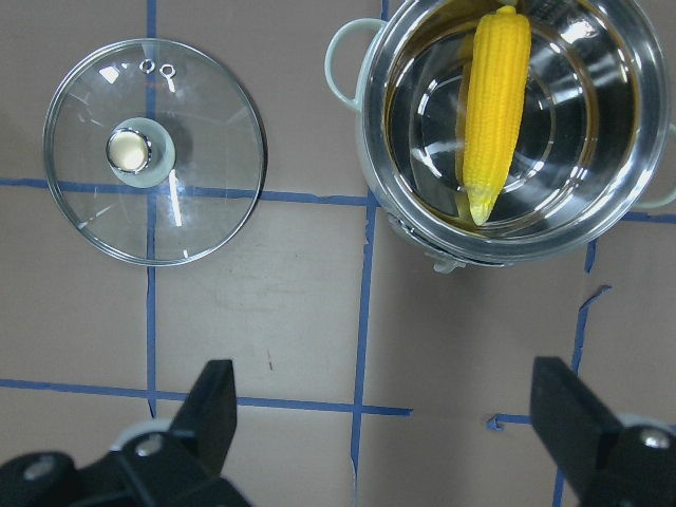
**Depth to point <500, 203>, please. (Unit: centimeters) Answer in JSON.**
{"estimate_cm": 46.6}

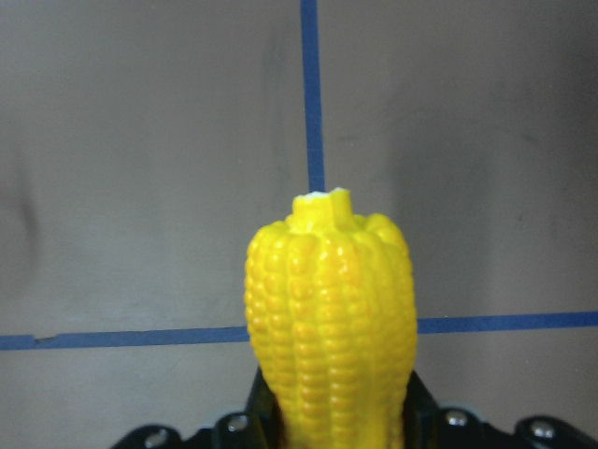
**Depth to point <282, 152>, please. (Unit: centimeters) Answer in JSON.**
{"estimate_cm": 25.6}

